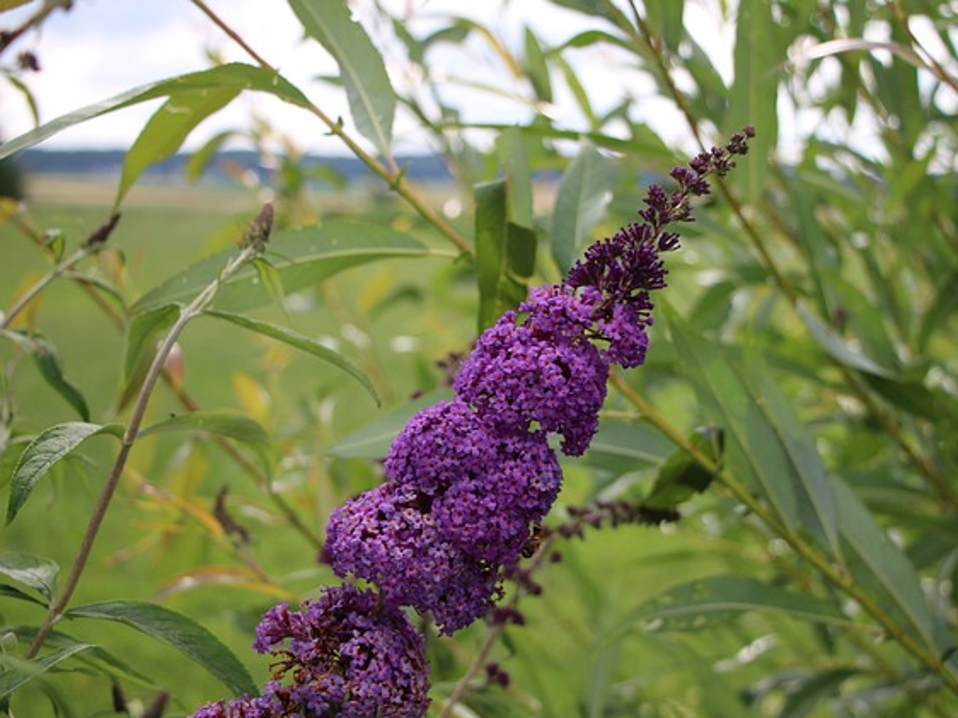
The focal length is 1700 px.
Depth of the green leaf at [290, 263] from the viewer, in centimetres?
approx. 55.5 cm

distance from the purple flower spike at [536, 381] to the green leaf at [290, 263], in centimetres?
approx. 15.5 cm

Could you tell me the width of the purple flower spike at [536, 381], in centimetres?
approx. 3.5 cm

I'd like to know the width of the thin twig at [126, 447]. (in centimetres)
approx. 0.3 cm

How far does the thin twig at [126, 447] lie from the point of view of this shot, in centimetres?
approx. 45.2 cm

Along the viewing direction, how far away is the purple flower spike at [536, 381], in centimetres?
approx. 42.8 cm

